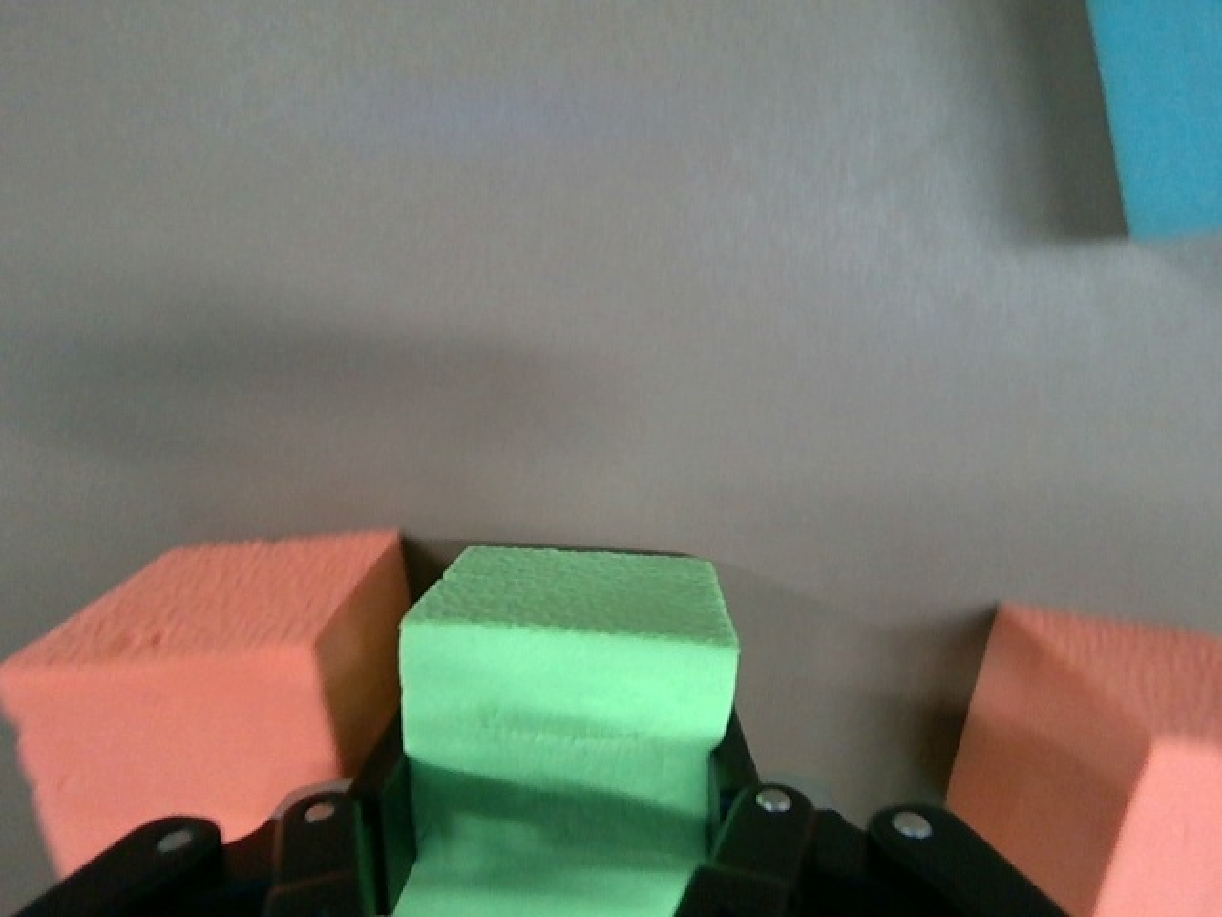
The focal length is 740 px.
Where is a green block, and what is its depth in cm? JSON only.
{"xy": [566, 673], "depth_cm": 12.3}
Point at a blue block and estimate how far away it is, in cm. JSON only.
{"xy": [1159, 46], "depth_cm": 14.5}
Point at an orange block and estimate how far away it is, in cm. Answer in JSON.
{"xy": [1089, 765], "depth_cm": 15.3}
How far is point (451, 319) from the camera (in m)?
0.177
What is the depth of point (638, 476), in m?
0.185
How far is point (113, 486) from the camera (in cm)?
18.6
